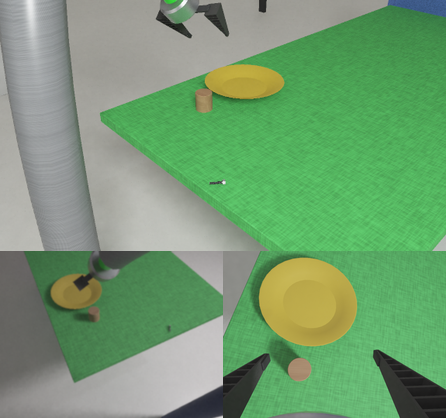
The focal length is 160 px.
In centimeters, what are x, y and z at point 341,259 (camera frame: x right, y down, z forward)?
(1.8, -21.1, 45.2)

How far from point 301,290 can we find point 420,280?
1.226 ft

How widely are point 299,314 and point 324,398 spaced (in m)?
0.196

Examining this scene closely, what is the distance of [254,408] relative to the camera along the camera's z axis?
30.2cm

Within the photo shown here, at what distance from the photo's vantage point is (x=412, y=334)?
440 millimetres

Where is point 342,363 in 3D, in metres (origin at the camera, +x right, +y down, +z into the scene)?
(0.019, 0.067, 0.370)

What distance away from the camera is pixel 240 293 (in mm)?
1093

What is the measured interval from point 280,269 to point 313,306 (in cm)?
11.4

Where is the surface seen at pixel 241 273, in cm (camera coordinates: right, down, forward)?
(-66.3, -43.5, 113.6)

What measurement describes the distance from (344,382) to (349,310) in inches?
6.79

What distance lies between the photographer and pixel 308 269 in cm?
40.1

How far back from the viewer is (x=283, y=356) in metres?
0.341

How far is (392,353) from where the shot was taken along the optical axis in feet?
1.341

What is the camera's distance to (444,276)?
538 mm

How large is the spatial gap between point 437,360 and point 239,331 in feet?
1.640

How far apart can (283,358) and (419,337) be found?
365mm

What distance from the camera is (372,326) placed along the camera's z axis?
0.417 meters

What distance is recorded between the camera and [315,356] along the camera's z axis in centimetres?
35.8
